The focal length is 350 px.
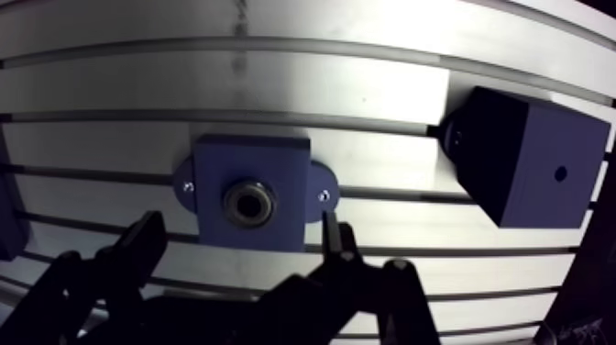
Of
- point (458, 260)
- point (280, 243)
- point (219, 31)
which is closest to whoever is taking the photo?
point (219, 31)

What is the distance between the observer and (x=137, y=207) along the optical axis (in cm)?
26.1

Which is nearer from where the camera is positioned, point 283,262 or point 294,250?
point 294,250

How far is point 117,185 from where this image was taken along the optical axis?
0.831 ft

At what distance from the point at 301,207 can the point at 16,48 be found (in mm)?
274

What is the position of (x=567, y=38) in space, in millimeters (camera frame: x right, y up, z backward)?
(205, 111, -199)

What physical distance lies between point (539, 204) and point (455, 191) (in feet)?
0.26

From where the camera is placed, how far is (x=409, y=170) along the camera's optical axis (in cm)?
24.4

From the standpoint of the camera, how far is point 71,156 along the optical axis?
0.24 meters

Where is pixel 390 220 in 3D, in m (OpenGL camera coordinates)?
(0.065, -0.029, -0.260)

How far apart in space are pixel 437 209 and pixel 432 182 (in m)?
0.02

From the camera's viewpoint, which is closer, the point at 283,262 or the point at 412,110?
the point at 412,110

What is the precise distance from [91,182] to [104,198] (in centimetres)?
1.8

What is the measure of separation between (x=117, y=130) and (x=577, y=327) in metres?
2.44

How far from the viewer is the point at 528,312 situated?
0.30m

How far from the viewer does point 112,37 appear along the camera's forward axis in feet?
0.68

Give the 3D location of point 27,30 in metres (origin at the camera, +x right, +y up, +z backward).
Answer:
(-0.228, 0.124, -0.202)

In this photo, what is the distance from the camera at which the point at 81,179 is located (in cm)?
25.3

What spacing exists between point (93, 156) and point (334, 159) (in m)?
0.19

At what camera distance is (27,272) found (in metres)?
0.30

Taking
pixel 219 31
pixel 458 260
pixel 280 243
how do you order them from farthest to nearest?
1. pixel 458 260
2. pixel 280 243
3. pixel 219 31

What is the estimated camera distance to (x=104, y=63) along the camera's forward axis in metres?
0.22

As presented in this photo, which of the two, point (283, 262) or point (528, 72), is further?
point (283, 262)
